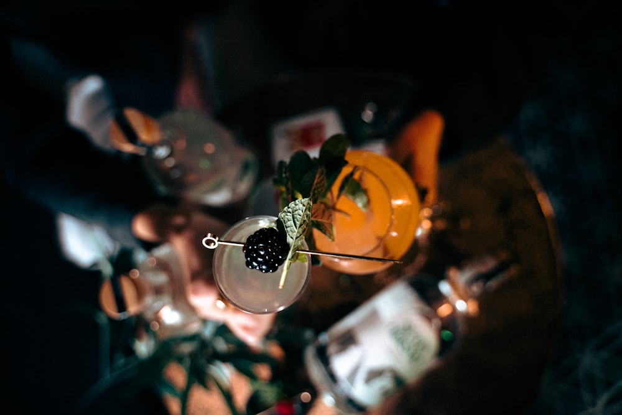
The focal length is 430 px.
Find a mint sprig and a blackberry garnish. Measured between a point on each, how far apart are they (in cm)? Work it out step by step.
Mint sprig: at (318, 185), depth ≈ 24.3 cm
Blackberry garnish: at (265, 250), depth ≈ 22.8 cm
Offset across the image ≈ 4.4 cm
Depth offset = 24.3 − 22.8 = 1.5 cm
Distance = √(offset across the image² + depth offset²) = √(4.4² + 1.5²) = 4.6 cm
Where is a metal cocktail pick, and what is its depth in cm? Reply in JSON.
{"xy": [216, 242], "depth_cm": 23.7}
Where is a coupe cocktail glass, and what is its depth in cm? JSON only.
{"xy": [254, 280], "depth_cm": 26.4}
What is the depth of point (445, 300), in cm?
38.8
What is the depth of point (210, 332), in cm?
36.8
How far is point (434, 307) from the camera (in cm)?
38.0
